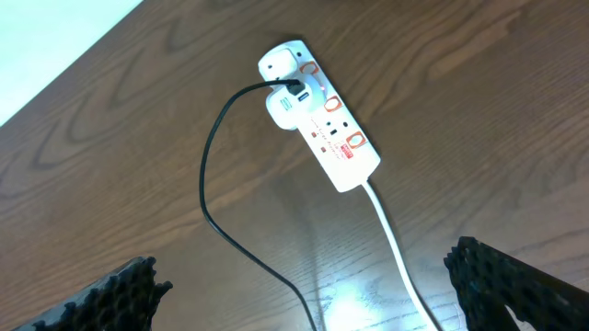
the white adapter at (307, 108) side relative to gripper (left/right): right
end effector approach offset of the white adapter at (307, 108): 276 mm
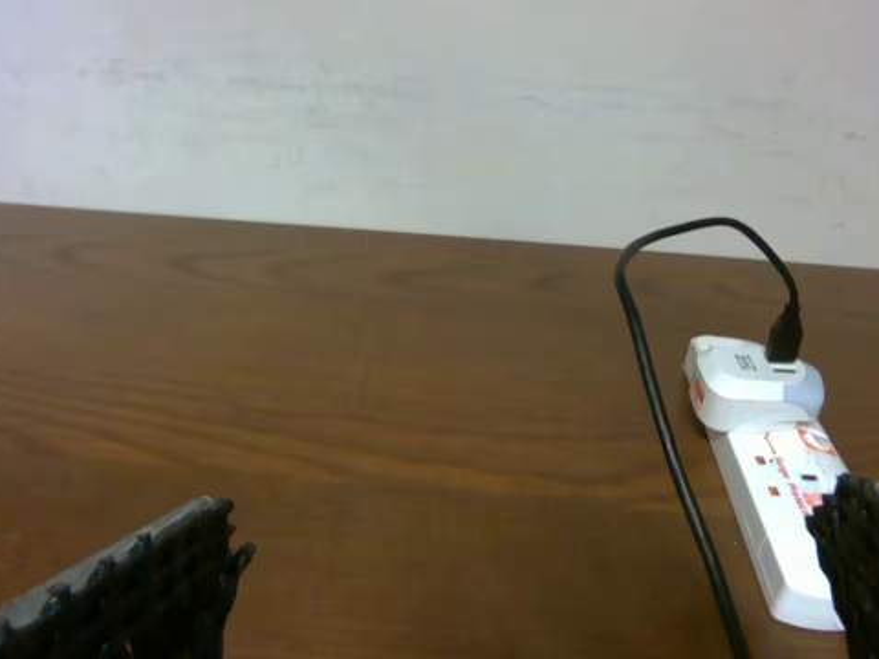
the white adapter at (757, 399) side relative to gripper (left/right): right
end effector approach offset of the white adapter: 212 mm
